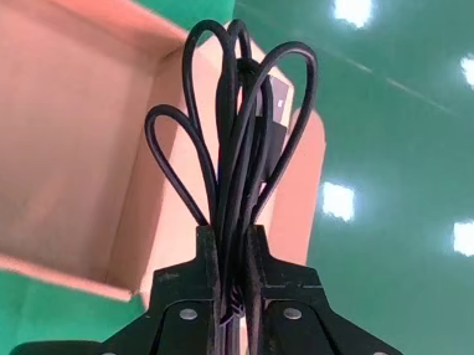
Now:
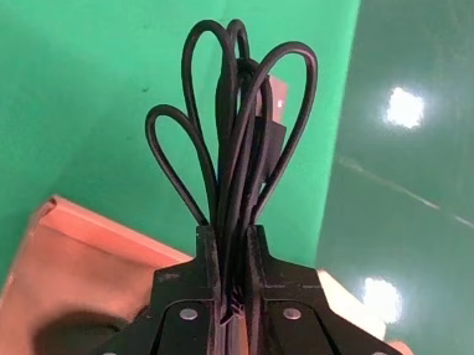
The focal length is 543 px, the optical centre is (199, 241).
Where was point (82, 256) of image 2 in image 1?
[36, 8]
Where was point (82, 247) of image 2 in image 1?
[35, 1]
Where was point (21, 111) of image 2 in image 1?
out of view
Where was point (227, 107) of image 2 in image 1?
on the gripper
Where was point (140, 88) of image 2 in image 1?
out of view
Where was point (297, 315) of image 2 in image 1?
on the gripper
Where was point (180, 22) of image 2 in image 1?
out of view
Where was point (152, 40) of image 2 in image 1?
out of view
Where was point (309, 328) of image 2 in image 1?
on the gripper
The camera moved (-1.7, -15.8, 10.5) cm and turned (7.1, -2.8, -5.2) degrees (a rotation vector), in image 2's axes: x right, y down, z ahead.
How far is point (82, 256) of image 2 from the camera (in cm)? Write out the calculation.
In image 1: (36, 8)
Lens distortion: small
With the camera's turn undone = (36, 8) rotated by (-7.1, 2.8, 5.2) degrees = (89, 75)
Disparity in y = 75 - 256 = -181 px
Pixels from centre = 75 - 241 = -166 px
Depth = (focal length * move down - pixels from centre * move ahead) / disparity = (543 * (-15.8) - (-166) * 10.5) / (-181) = (-8579.4 - (-1743)) / (-181) = -6836.4 / (-181) = 37.8 cm
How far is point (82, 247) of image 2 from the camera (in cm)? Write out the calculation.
In image 1: (35, 1)
Lens distortion: small
With the camera's turn undone = (35, 1) rotated by (-7.1, 2.8, 5.2) degrees = (88, 68)
Disparity in y = 68 - 247 = -179 px
Pixels from centre = 68 - 241 = -173 px
Depth = (focal length * move down - pixels from centre * move ahead) / disparity = (543 * (-15.8) - (-173) * 10.5) / (-179) = (-8579.4 - (-1816.5)) / (-179) = -6762.9 / (-179) = 37.8 cm
